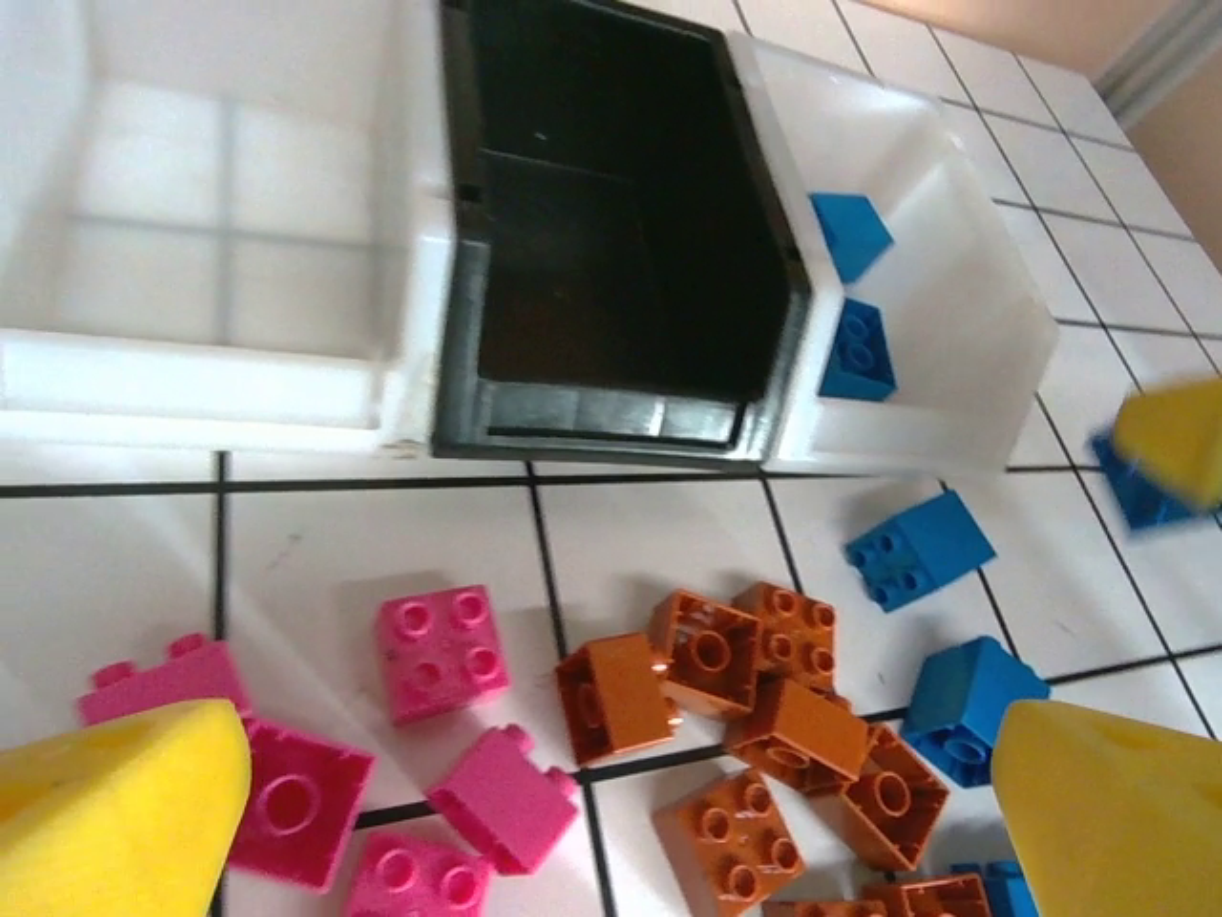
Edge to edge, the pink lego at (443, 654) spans 3 centimeters.
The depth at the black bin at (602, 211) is 35 centimeters.
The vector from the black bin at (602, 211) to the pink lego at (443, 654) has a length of 22 centimeters.
